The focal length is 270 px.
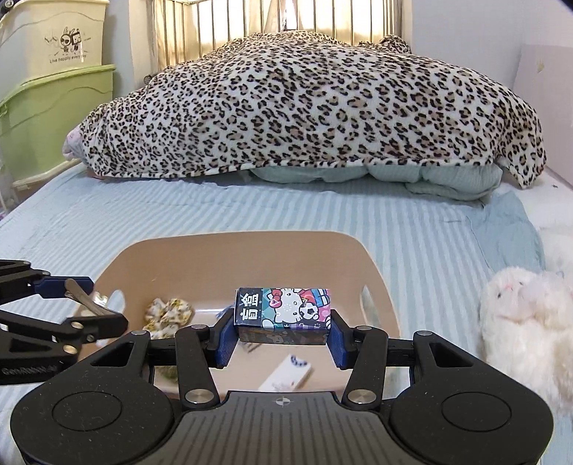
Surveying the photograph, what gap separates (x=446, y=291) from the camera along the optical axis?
363 mm

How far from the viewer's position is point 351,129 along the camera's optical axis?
1.850 feet

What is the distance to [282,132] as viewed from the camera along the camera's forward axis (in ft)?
1.964

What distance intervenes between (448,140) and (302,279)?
465mm

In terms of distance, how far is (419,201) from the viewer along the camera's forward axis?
602 mm

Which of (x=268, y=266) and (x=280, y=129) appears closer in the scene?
(x=268, y=266)

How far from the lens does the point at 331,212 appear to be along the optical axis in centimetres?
56.8

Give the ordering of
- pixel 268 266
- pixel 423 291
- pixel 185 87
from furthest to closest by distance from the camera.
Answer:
pixel 185 87
pixel 423 291
pixel 268 266

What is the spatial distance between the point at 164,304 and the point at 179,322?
0.034 meters

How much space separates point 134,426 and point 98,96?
62.51 inches

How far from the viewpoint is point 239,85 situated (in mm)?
588

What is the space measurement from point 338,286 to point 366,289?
63mm

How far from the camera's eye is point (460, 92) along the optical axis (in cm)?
47.3

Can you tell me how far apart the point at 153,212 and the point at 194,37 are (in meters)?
1.722

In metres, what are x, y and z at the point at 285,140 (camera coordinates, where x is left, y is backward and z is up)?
(0.002, -0.608, 0.210)

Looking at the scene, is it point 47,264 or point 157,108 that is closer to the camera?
point 47,264

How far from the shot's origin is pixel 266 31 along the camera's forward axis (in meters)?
1.505

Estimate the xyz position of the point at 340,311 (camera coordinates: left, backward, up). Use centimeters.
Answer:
(-6.9, -33.7, -10.0)

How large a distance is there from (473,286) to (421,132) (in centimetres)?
34.8

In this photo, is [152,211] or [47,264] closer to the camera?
[47,264]

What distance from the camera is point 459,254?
17.25 inches

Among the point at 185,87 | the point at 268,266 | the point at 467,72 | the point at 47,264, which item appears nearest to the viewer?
the point at 268,266

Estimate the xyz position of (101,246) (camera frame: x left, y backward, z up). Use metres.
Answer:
(0.379, -0.474, -0.022)
